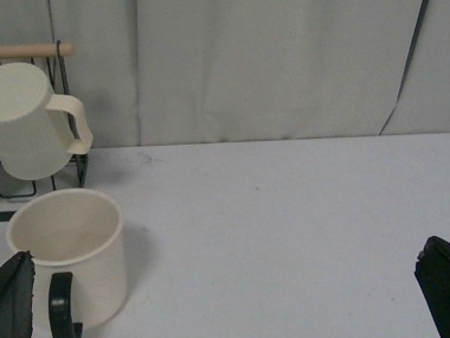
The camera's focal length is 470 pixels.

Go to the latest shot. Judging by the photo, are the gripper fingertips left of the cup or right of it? right
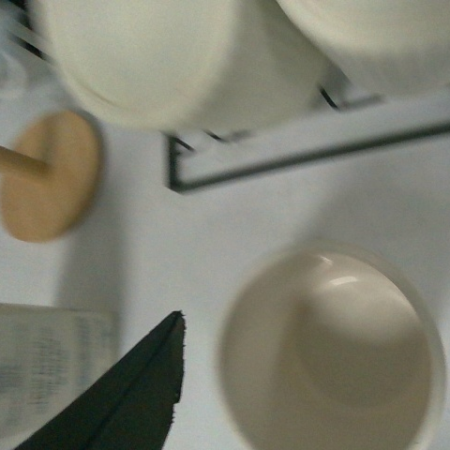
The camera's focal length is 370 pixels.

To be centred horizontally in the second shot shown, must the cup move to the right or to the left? left
